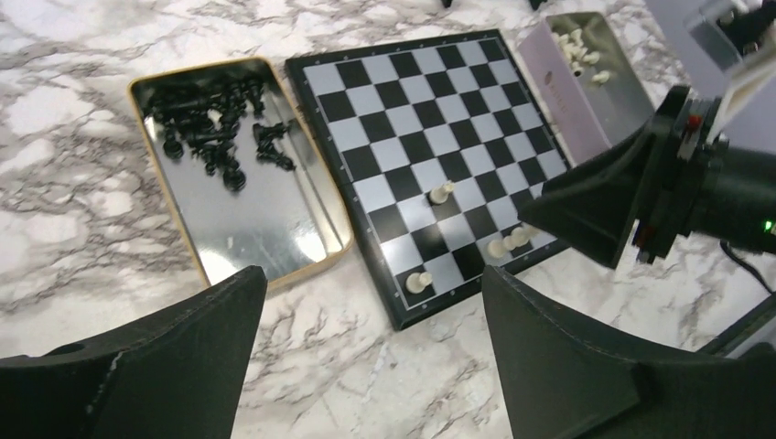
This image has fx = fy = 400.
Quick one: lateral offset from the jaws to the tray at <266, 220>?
Approximately 10.2 centimetres to the left.

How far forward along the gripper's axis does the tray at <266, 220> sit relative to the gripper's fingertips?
Still 14.7 centimetres.

